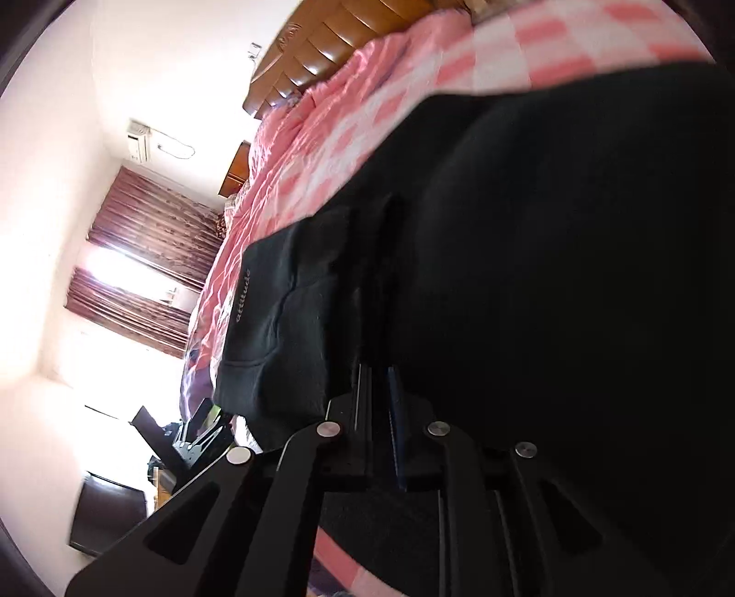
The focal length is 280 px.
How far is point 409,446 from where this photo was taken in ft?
0.235

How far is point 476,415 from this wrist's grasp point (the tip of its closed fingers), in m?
0.050

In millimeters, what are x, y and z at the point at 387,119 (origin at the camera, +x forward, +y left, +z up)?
(274, -23, 215)

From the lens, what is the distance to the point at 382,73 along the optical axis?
0.770 meters

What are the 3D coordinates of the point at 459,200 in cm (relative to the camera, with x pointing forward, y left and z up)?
(13.8, -4.8, 5.6)

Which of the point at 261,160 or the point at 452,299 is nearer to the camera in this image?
the point at 452,299

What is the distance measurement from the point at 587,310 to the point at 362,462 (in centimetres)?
9.5

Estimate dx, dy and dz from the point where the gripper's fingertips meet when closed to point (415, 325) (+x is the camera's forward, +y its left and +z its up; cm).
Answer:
(1.1, -2.3, 2.7)

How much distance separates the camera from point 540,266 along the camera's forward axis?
4.01 inches

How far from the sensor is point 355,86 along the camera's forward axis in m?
0.824

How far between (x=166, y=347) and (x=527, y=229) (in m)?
4.430

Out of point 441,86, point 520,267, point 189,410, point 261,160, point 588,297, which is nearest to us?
point 588,297

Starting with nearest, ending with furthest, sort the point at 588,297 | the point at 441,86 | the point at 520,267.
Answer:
the point at 588,297 → the point at 520,267 → the point at 441,86

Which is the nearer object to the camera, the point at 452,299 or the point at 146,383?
the point at 452,299

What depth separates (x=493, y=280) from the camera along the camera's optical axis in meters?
0.116

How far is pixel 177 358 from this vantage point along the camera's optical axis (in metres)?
3.420

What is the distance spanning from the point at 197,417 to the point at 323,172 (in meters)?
0.421

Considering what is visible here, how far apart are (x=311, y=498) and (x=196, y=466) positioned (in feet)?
1.013

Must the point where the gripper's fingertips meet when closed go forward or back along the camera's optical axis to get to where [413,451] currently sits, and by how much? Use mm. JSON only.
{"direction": "back", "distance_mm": 59}

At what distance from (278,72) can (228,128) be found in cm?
115.8

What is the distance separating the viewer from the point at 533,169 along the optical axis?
109mm

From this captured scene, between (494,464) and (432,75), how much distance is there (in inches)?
13.80

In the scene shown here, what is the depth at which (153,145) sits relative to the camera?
2.489m

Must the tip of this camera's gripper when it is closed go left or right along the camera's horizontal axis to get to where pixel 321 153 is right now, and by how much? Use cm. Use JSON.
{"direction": "left", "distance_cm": 8.1}

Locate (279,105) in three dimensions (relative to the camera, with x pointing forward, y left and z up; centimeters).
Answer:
(149.4, 58.7, 135.6)

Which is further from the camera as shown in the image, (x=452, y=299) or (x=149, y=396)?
(x=149, y=396)

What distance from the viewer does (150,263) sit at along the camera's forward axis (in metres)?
3.245
